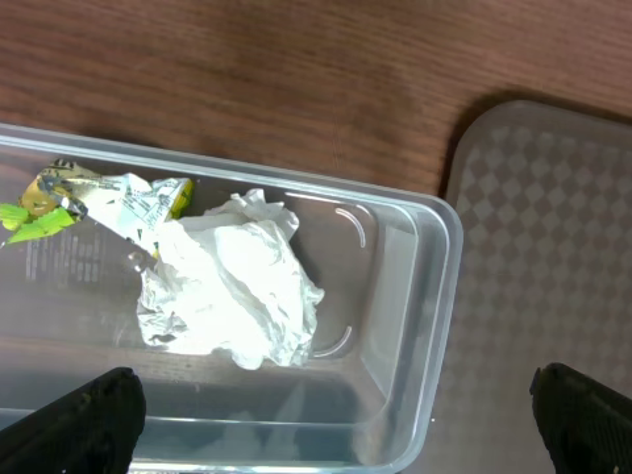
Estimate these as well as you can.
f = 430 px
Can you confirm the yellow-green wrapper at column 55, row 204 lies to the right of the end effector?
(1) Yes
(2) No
(2)
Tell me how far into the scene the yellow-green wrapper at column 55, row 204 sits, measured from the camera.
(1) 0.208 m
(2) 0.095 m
(1)
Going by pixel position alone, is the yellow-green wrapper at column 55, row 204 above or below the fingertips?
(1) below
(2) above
(2)
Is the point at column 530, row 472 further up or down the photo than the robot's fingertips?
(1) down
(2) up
(1)
